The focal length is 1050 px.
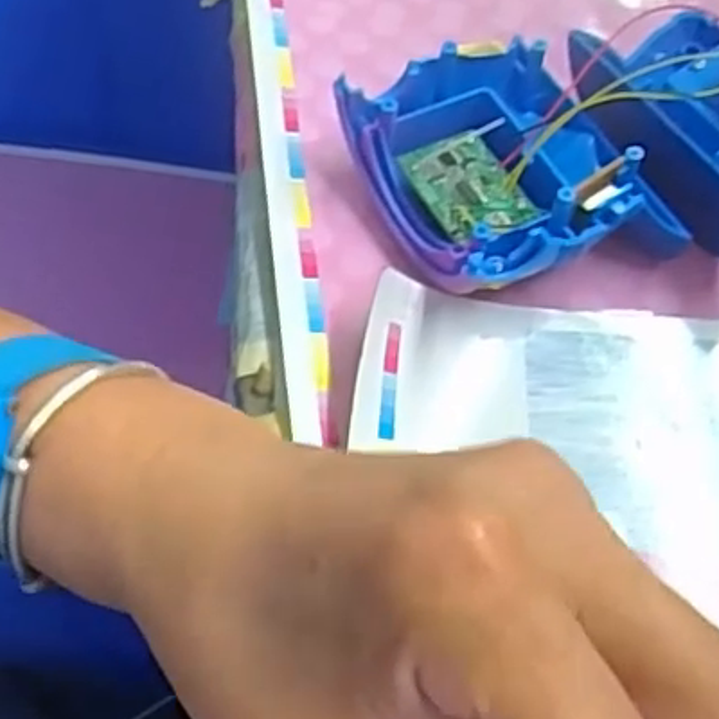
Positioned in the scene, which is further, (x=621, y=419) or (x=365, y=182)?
(x=365, y=182)

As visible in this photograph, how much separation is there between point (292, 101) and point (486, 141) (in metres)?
0.07

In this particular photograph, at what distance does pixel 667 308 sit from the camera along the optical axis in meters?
0.33

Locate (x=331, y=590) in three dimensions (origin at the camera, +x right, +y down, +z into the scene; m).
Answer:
(-0.005, 0.040, 0.181)

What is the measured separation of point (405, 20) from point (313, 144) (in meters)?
0.07

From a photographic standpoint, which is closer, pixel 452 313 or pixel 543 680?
pixel 543 680

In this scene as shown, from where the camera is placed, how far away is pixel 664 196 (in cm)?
32.3

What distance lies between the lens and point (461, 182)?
0.33 m

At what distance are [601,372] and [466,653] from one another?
0.541 ft

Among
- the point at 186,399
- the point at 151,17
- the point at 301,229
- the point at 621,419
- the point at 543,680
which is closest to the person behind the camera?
the point at 543,680

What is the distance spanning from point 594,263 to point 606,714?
0.19 metres

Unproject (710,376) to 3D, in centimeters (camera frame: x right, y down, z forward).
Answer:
(10.5, 0.5, 31.4)

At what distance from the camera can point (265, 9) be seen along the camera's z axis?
1.268ft

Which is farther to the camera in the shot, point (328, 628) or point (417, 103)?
point (417, 103)

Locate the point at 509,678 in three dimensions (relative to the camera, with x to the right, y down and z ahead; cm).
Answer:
(2.3, 4.9, 16.3)

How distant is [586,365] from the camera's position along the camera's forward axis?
1.035ft

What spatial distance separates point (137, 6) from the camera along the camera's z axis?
2.653 ft

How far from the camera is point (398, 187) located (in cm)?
33.3

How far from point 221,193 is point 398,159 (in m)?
0.61

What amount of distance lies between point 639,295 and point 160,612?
19.0 cm

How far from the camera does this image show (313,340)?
31.8 cm

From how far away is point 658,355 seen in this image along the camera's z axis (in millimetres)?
318

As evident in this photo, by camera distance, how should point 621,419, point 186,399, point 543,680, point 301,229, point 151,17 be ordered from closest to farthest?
1. point 543,680
2. point 186,399
3. point 621,419
4. point 301,229
5. point 151,17
